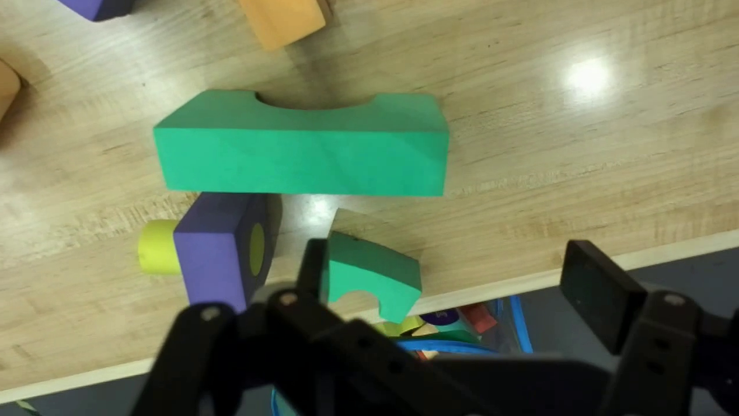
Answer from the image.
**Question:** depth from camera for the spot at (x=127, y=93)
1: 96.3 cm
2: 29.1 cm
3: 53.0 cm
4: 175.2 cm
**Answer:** 2

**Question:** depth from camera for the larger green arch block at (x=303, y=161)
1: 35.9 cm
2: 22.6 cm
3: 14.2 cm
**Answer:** 2

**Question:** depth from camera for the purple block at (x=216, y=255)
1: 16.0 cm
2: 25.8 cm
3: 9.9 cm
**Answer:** 2

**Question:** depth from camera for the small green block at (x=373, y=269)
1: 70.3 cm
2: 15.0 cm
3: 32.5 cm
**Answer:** 3

